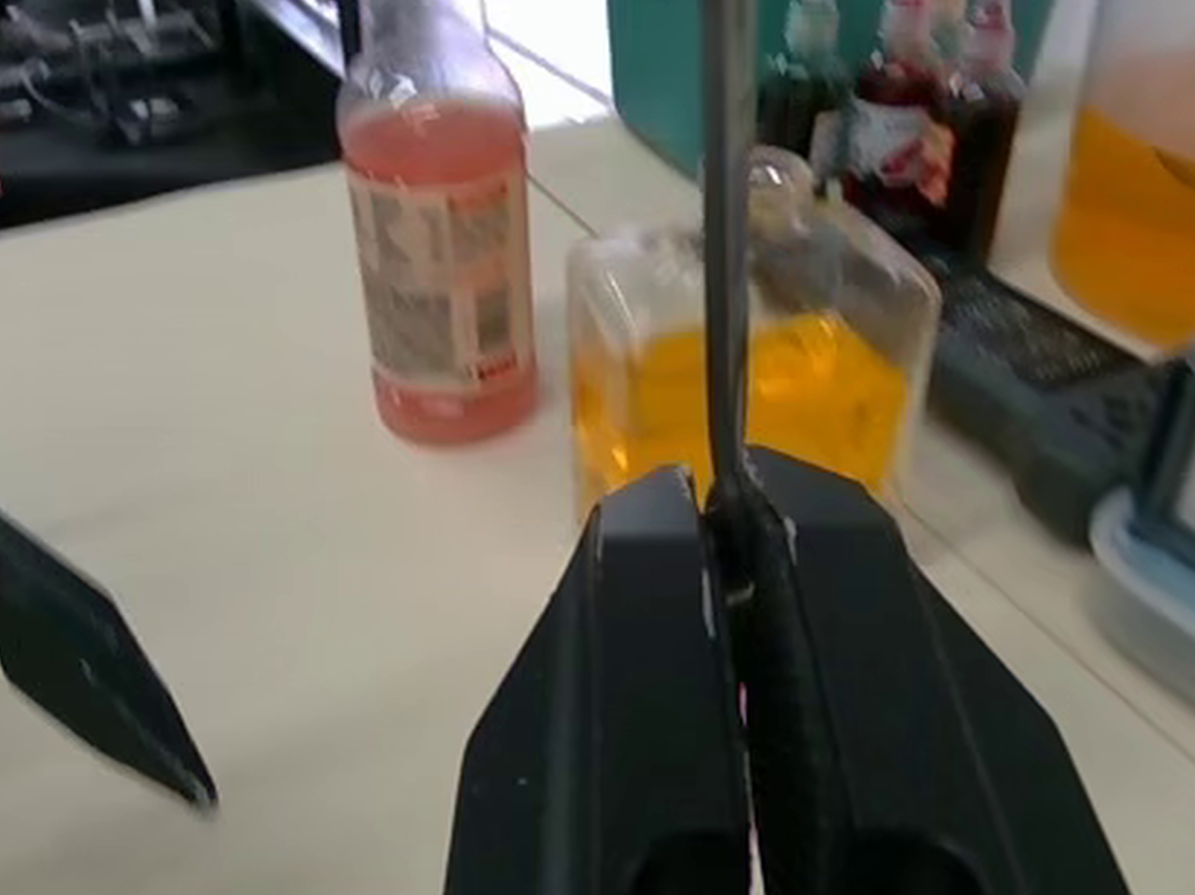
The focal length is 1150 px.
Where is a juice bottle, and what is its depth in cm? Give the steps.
Location: (432, 118)
Edge pixels: (344, 156), (524, 145)
Apparent span = sqrt((524 - 344)**2 + (156 - 145)**2) = 180 px
Actual span ~ 5.9 cm
Depth = focal length * actual span / apparent span = 1150 * 5.9 / 180 = 37.7 cm
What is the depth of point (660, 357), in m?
0.296
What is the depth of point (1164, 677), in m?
0.326
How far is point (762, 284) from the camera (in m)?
0.307
